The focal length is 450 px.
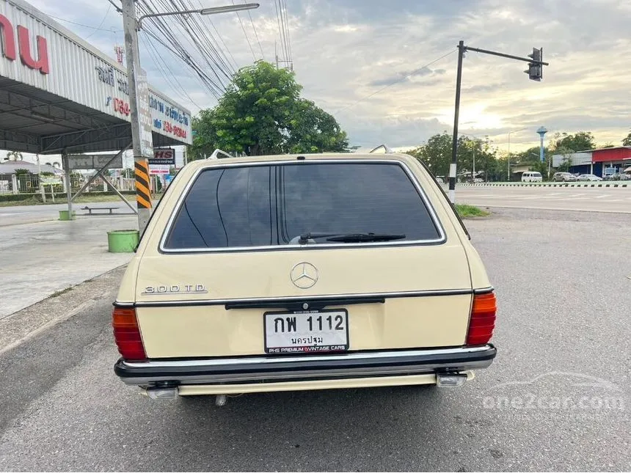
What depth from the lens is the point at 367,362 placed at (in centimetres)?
229

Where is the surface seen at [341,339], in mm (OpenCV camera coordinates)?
(135, 536, 2324)

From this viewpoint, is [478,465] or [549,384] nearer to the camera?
[478,465]

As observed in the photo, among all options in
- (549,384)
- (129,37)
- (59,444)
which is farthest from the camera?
(129,37)

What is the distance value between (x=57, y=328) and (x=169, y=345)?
3422 millimetres

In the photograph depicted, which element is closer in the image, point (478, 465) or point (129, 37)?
point (478, 465)

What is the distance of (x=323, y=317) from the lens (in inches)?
91.1

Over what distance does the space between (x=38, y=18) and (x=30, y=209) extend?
26.3 metres

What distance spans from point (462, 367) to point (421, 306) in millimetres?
398

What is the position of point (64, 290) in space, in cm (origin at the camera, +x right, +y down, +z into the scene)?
(-367, 79, 655)

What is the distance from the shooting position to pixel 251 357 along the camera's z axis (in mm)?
2309

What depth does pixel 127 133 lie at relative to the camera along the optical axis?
16172 millimetres

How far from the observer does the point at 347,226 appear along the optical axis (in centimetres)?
251

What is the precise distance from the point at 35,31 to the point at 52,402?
7077mm

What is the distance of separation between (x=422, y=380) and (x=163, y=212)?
5.61 feet

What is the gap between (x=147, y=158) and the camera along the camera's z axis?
881cm

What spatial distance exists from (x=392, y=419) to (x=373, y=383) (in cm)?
71

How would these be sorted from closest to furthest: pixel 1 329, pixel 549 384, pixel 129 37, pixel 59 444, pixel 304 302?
pixel 304 302, pixel 59 444, pixel 549 384, pixel 1 329, pixel 129 37

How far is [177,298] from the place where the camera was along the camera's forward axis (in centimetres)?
226

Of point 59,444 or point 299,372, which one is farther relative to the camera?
point 59,444

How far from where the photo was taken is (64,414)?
3.06m

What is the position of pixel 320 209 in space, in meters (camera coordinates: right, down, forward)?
(0.03, -0.16, 2.60)

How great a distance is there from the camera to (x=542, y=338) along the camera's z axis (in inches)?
168
